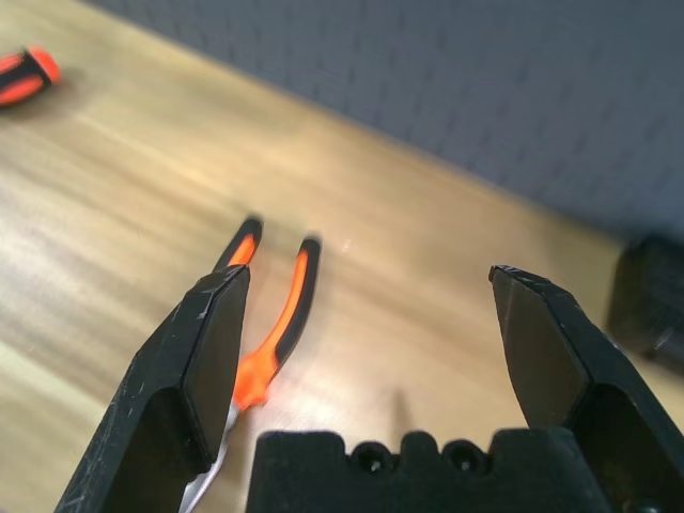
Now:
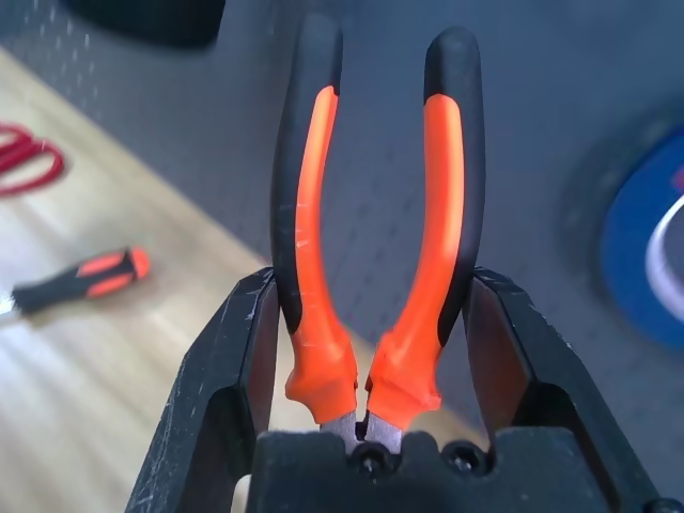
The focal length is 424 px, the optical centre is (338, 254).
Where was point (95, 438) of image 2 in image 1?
[44, 224]
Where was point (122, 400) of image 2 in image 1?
[63, 190]
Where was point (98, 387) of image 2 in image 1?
[36, 183]
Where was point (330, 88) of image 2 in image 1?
moved
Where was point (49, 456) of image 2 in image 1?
[2, 244]
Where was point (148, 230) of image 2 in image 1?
[53, 41]
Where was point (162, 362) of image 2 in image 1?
[98, 153]
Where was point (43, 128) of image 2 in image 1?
out of view
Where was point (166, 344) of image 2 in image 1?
[97, 137]
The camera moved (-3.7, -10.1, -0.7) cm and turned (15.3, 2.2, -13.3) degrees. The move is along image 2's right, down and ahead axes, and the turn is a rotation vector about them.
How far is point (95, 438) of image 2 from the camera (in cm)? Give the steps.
Same point in image 1: (44, 224)
Lens distortion: small
With the camera's turn undone = (44, 224) rotated by (-15.3, -2.2, 13.3) degrees = (23, 267)
Shift in y = 267 - 438 = -171 px
Pixels from centre = 267 - 254 = 13 px
Depth = (focal length · move down - pixels from centre · move ahead) / shift = (424 · (-10.1) - 13 · (-0.7)) / (-171) = (-4282.4 - (-9.1)) / (-171) = -4273.3 / (-171) = 25.0 cm
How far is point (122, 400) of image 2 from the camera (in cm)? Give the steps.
Same point in image 1: (63, 190)
Lens distortion: small
With the camera's turn undone = (63, 190) rotated by (-15.3, -2.2, 13.3) degrees = (56, 239)
Shift in y = 239 - 400 = -161 px
Pixels from centre = 239 - 254 = -15 px
Depth = (focal length · move down - pixels from centre · move ahead) / shift = (424 · (-10.1) - (-15) · (-0.7)) / (-161) = (-4282.4 - 10.5) / (-161) = -4292.9 / (-161) = 26.7 cm
